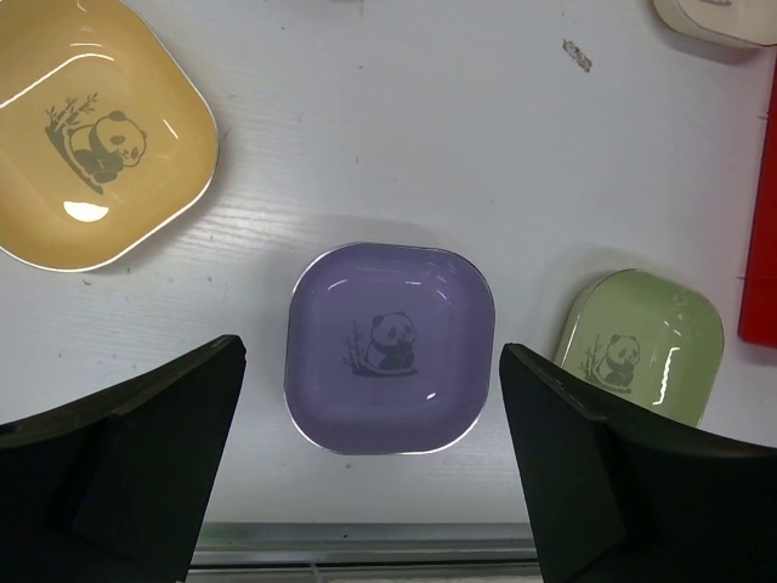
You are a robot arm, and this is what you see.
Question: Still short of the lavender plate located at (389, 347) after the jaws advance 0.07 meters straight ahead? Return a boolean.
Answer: true

